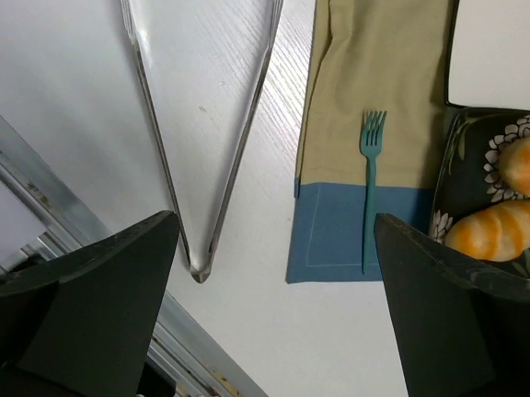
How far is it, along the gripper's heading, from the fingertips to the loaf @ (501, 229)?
11.9 cm
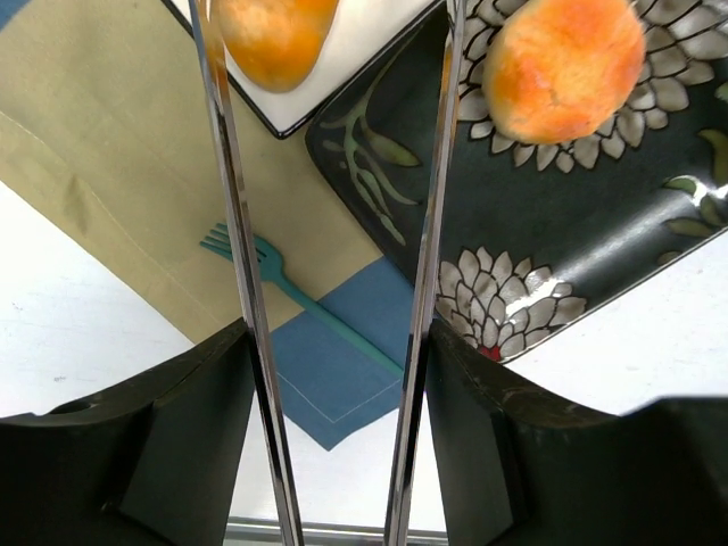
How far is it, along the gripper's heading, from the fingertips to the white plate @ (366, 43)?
12.2 cm
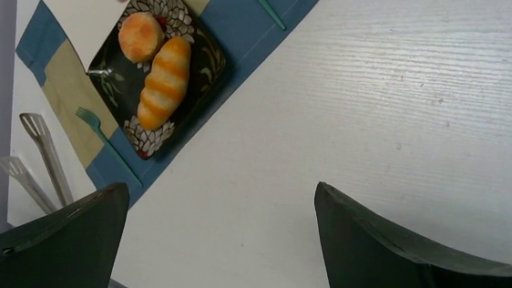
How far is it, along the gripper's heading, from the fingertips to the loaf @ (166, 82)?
26.8 cm
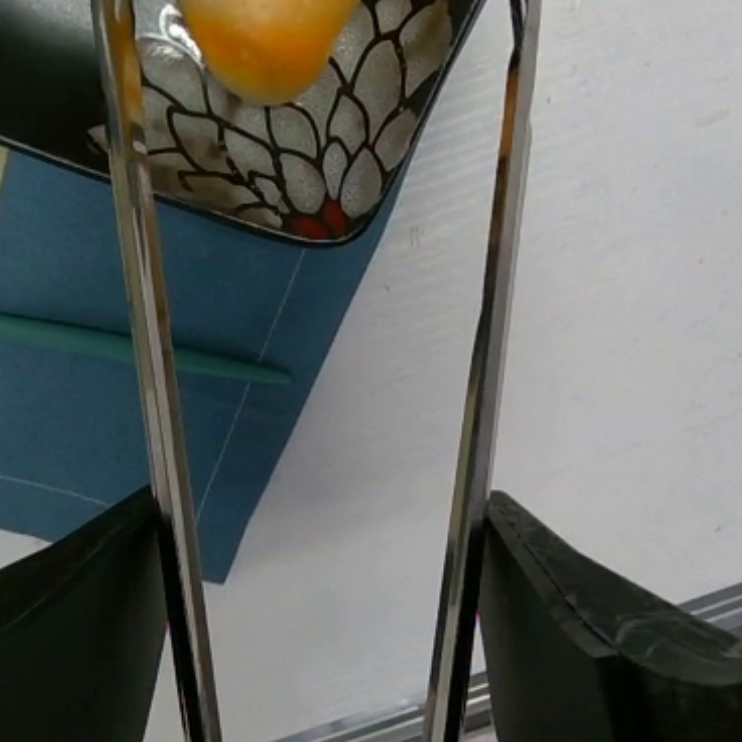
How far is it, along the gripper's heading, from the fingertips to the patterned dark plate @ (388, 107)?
11.8 cm
